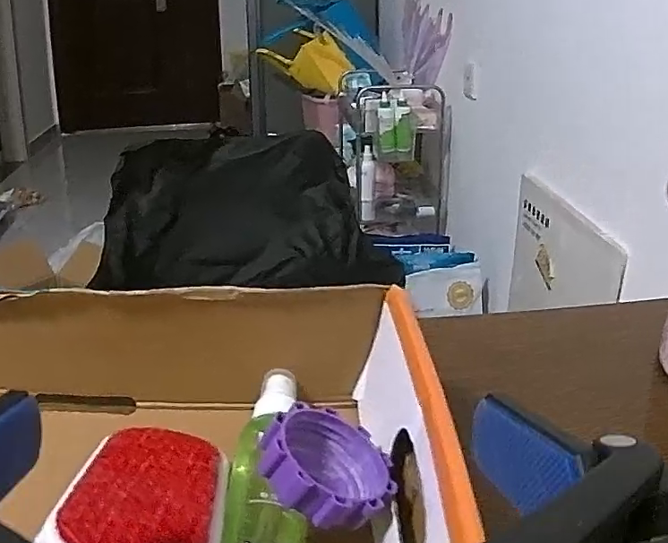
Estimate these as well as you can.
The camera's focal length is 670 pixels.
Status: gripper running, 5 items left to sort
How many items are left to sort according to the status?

5 items

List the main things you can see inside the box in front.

red scrubber, green bottle, purple ridged ring

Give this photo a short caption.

Gripper over an open box of household items

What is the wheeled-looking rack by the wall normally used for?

storing and holding household items

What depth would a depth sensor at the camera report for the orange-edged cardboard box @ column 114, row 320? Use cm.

32.8

